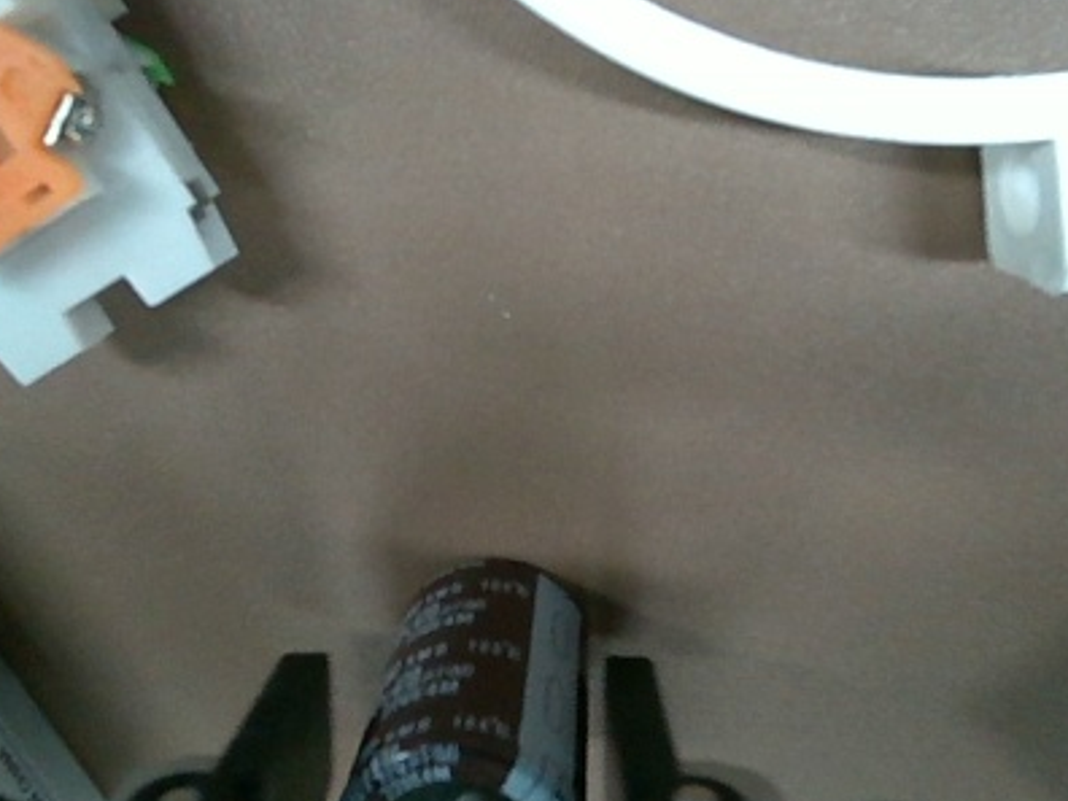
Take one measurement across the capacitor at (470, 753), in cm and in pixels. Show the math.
Real size ≈ 2.7 cm
Edge pixels: (357, 753), (583, 753)
Apparent size = 583 - 357 = 226 px
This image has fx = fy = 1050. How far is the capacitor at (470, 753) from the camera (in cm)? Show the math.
Depth = focal length · real size / apparent size = 1050 · 2.7 / 226 = 12.5 cm
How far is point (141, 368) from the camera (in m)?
0.15
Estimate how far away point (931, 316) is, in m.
0.14
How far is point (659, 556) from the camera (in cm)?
15.7
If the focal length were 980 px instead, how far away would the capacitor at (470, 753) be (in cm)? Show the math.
Depth = focal length · real size / apparent size = 980 · 2.7 / 226 = 11.7 cm
